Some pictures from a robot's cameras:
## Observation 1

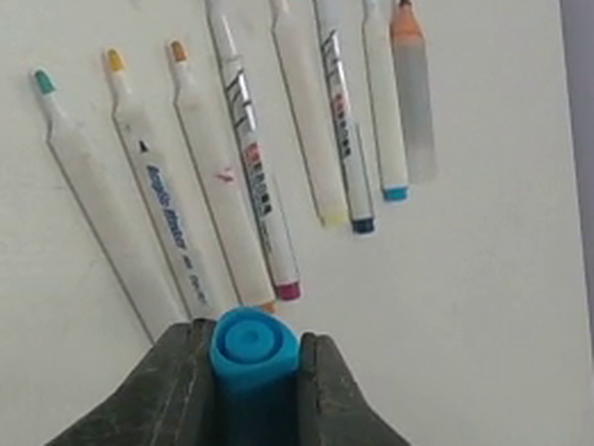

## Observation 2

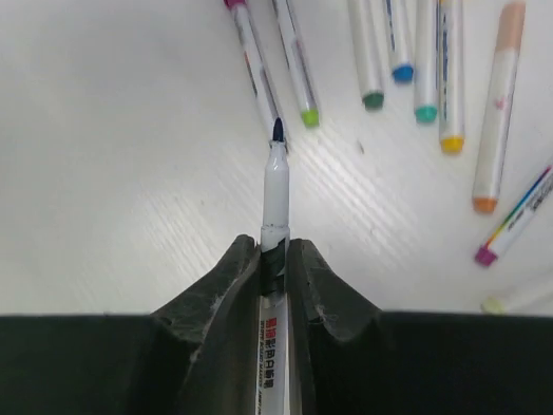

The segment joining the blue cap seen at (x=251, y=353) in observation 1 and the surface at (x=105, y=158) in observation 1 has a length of 18.5 centimetres.
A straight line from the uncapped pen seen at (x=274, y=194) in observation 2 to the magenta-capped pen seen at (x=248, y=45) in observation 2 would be 14.8 centimetres long.
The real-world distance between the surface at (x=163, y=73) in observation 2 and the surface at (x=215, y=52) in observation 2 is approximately 3.8 centimetres.
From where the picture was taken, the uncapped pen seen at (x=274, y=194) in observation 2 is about 14.3 centimetres away.
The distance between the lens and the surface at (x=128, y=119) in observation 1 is 30.4 centimetres.
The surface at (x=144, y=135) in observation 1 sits 30.6 centimetres from the camera.
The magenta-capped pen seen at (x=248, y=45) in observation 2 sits 25.5 centimetres from the camera.
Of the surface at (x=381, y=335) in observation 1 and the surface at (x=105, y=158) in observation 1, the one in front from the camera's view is the surface at (x=105, y=158) in observation 1.
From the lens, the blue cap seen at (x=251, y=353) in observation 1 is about 13.2 centimetres away.
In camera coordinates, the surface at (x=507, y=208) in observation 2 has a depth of 22.5 centimetres.
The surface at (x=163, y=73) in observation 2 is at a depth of 27.2 centimetres.
